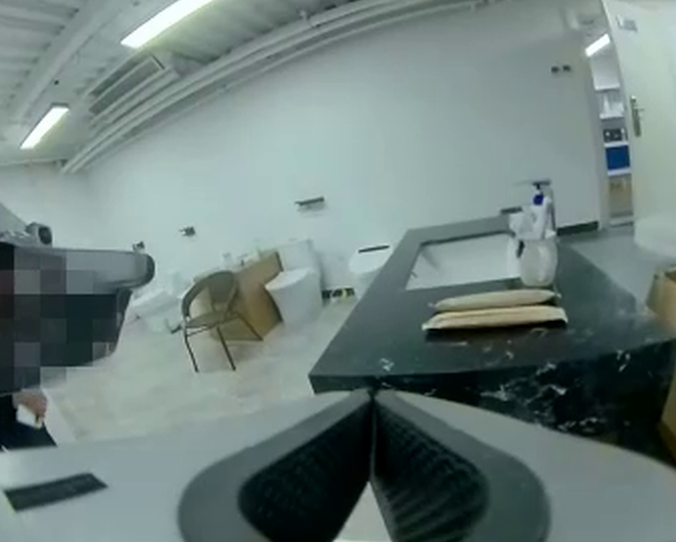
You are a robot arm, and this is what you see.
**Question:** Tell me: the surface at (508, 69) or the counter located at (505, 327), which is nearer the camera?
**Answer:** counter located at (505, 327)

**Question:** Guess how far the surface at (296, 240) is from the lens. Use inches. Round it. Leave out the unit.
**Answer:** 122

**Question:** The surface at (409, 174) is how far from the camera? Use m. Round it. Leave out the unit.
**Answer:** 2.68

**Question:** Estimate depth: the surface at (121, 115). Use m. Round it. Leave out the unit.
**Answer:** 3.09

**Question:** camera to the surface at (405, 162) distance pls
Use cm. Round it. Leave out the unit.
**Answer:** 265

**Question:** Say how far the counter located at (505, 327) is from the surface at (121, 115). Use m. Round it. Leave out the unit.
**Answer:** 4.41

